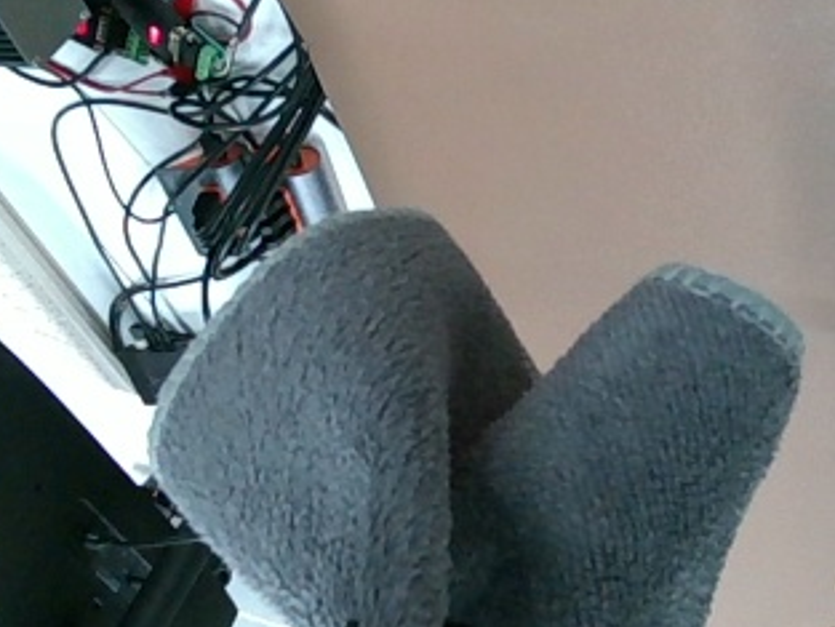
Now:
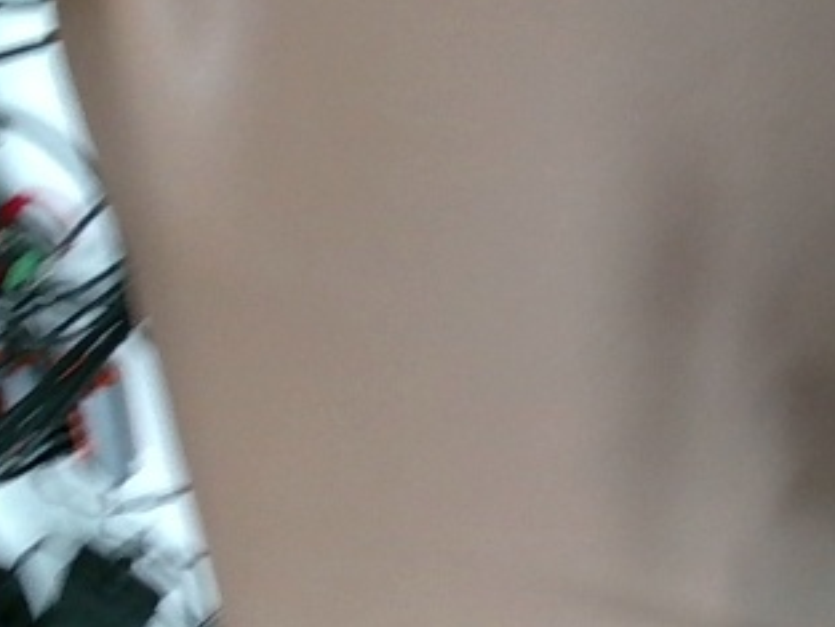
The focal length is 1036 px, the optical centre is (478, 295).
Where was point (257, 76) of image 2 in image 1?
out of view
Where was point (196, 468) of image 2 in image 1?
hidden
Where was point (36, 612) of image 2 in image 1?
hidden
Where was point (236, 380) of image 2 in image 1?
[432, 136]
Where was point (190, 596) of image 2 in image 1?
hidden
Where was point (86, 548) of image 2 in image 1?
hidden
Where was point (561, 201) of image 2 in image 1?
out of view
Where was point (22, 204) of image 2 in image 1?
out of view
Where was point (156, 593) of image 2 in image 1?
hidden
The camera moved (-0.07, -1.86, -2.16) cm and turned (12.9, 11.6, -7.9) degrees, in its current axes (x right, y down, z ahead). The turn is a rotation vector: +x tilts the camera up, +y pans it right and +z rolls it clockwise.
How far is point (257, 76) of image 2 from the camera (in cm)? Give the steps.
Match in image 1: out of view, so can't triangulate
Estimated depth ≈ 48.7 cm
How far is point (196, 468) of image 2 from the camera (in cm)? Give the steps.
Match in image 1: hidden, so can't triangulate
Estimated depth ≈ 66.6 cm
